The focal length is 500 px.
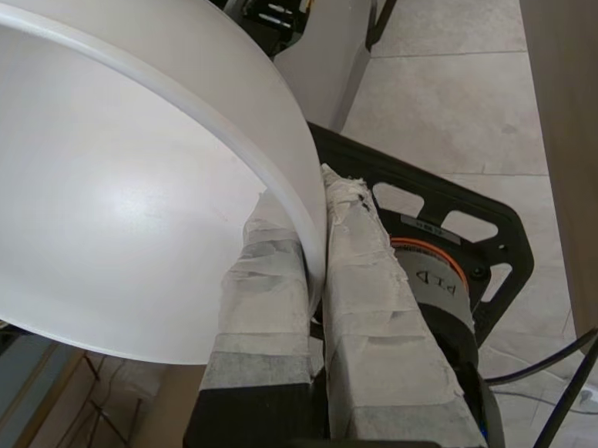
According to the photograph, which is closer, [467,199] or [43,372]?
[467,199]

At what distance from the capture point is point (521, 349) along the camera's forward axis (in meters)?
1.720

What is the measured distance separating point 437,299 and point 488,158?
1.092 meters

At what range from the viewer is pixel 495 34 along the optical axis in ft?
3.606

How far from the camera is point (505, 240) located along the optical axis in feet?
1.199

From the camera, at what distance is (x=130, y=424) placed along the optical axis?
2.514 meters

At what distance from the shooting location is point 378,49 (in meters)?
1.167

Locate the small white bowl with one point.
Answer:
(30,171)

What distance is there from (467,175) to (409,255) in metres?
1.075

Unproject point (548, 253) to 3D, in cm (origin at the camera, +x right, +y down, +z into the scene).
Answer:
(70.9, 8.5, 145.7)

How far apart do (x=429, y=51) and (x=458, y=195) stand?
896mm

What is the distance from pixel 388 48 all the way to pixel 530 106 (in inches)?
14.25

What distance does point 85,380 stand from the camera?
7.106 ft

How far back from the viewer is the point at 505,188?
1.345 metres

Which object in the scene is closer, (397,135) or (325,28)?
(325,28)

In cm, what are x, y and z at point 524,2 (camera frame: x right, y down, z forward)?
(40.4, -39.8, 90.7)

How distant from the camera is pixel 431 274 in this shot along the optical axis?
0.317 m

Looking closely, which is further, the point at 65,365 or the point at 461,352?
the point at 65,365
